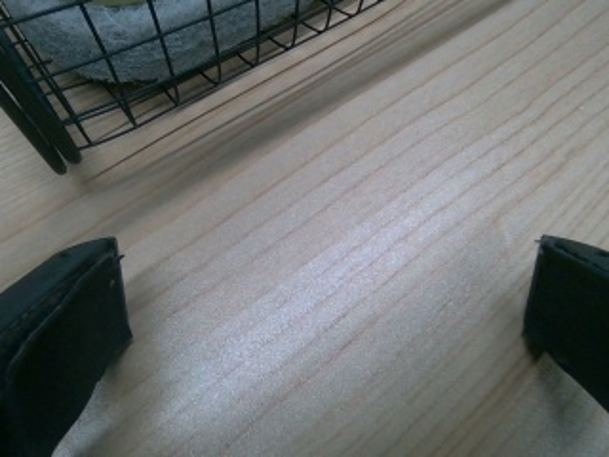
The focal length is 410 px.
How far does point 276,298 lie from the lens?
0.331 ft

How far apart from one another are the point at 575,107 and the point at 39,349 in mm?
152

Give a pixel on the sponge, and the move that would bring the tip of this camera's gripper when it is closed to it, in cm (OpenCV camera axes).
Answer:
(137, 25), offset (-4.6, -6.0, -1.0)

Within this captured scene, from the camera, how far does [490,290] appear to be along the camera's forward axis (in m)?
0.104

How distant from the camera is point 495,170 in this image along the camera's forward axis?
12.0cm

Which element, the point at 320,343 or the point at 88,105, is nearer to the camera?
the point at 320,343

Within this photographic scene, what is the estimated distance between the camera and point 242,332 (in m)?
0.097

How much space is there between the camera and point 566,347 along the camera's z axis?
8.1 cm

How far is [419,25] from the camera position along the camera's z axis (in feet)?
0.479

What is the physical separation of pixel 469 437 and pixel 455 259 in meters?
0.041

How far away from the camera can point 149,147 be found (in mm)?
119

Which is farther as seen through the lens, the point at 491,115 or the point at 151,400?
the point at 491,115

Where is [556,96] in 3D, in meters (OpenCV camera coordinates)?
(0.079, -0.041, 0.133)

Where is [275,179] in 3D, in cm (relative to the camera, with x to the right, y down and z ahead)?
(-0.8, -1.4, 11.6)

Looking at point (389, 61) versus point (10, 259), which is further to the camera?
point (389, 61)

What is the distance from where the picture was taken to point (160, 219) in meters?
0.109

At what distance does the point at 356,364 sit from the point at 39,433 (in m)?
0.063
